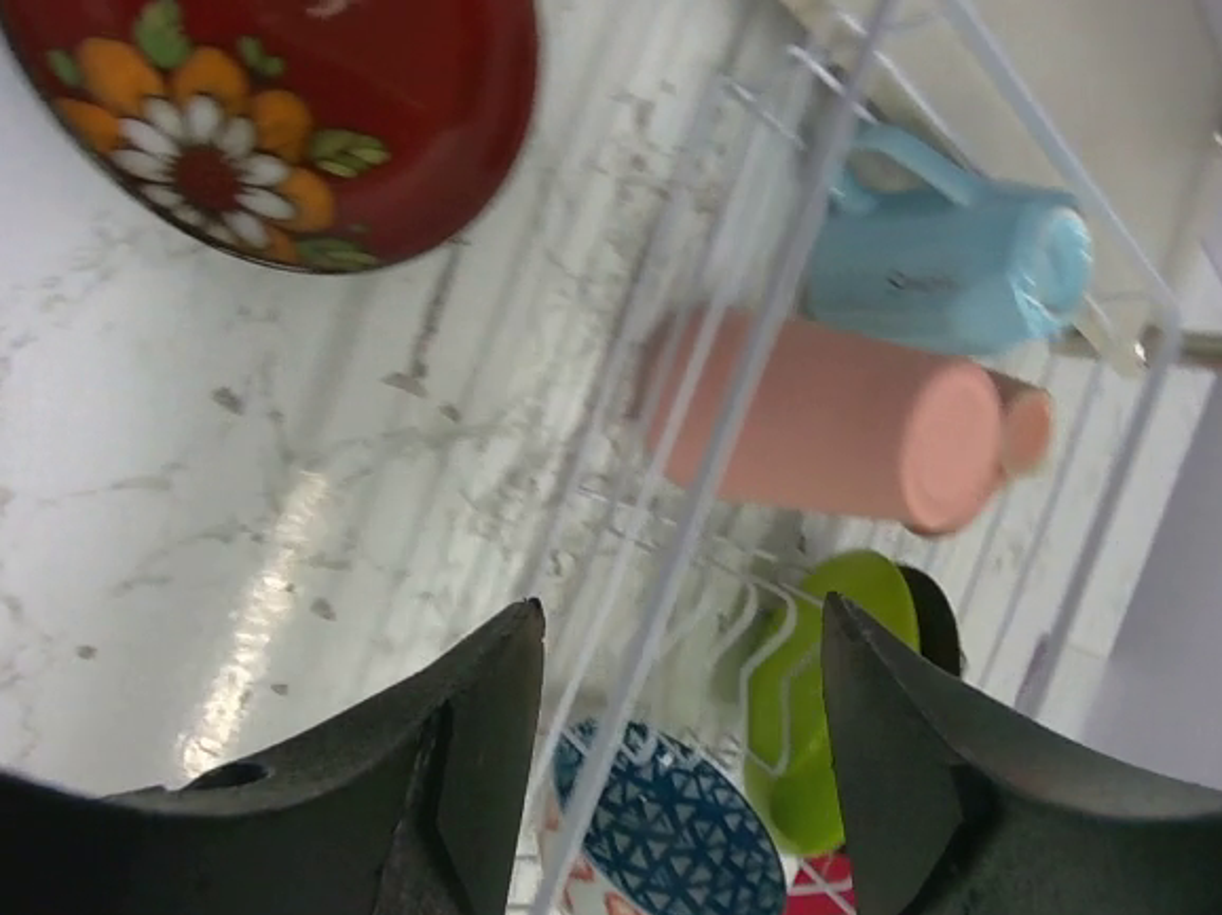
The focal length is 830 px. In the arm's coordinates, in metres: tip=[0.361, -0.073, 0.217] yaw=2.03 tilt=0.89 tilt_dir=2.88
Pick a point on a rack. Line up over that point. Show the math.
Rack: pixel (749, 157)
Where the gripper would land: (329, 453)
Gap right in the image: about 0.203 m
Gap up in the image: about 0.118 m
Image right, in the arm's axes = (cos(yaw), sin(yaw)) = (cos(2.03), sin(2.03)) = (-0.443, 0.896)
Image up, in the arm's axes = (-sin(yaw), cos(yaw)) = (-0.896, -0.443)
Move = gap right * image right + gap up * image up = 0.203 * (-0.443, 0.896) + 0.118 * (-0.896, -0.443) = (-0.196, 0.130) m
Goal = tip + move = (0.361, -0.073) + (-0.196, 0.130) = (0.165, 0.057) m
Distance to move = sqrt((-0.196)^2 + 0.130^2) = 0.235 m
Already lined up (within 0.02 m)? 0.235 >= 0.02, so no
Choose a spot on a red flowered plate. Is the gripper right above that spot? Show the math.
Red flowered plate: pixel (311, 136)
Where the gripper would land: (329, 453)
Gap right in the image: about 0.003 m
Gap up in the image: about 0.107 m
Image right, in the arm's axes = (cos(yaw), sin(yaw)) = (cos(2.03), sin(2.03)) = (-0.443, 0.896)
Image up, in the arm's axes = (-sin(yaw), cos(yaw)) = (-0.896, -0.443)
Move = gap right * image right + gap up * image up = 0.003 * (-0.443, 0.896) + 0.107 * (-0.896, -0.443) = (-0.097, -0.045) m
Goal = tip + move = (0.361, -0.073) + (-0.097, -0.045) = (0.264, -0.118) m
Distance to move = sqrt((-0.097)^2 + (-0.045)^2) = 0.107 m
Lined up (within 0.02 m)? 0.107 >= 0.02, so no
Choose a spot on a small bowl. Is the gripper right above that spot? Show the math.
Small bowl: pixel (673, 888)
Where the gripper would land: (329, 453)
Gap right in the image: about 0.109 m
Gap up in the image: about -0.204 m
Image right, in the arm's axes = (cos(yaw), sin(yaw)) = (cos(2.03), sin(2.03)) = (-0.443, 0.896)
Image up, in the arm's axes = (-sin(yaw), cos(yaw)) = (-0.896, -0.443)
Move = gap right * image right + gap up * image up = 0.109 * (-0.443, 0.896) + (-0.204) * (-0.896, -0.443) = (0.134, 0.188) m
Goal = tip + move = (0.361, -0.073) + (0.134, 0.188) = (0.495, 0.115) m
Distance to move = sqrt(0.134^2 + 0.188^2) = 0.231 m
Lined up (within 0.02 m)? 0.231 >= 0.02, so no
